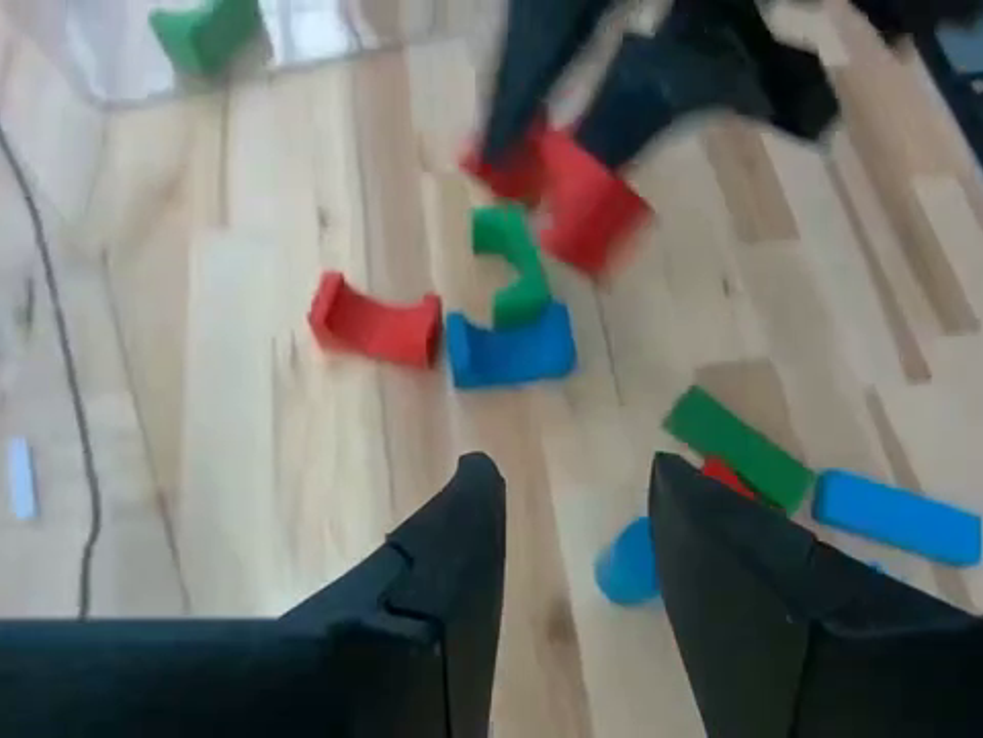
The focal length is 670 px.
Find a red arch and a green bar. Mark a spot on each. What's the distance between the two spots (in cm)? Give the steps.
Red arch: at (373, 324), depth ≈ 34.4 cm
Green bar: at (736, 452), depth ≈ 32.4 cm
Offset across the image ≈ 19.2 cm
Depth offset = 34.4 - 32.4 = 2.0 cm
Straight-line distance = sqrt(offset across the image^2 + depth offset^2) = sqrt(19.2^2 + 2.0^2) = 19.3 cm
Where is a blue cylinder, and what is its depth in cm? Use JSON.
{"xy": [627, 564], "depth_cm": 28.1}
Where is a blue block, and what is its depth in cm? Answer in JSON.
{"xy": [508, 351], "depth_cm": 34.1}
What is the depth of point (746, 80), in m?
0.210
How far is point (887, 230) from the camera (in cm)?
40.2
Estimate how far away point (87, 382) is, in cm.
33.2
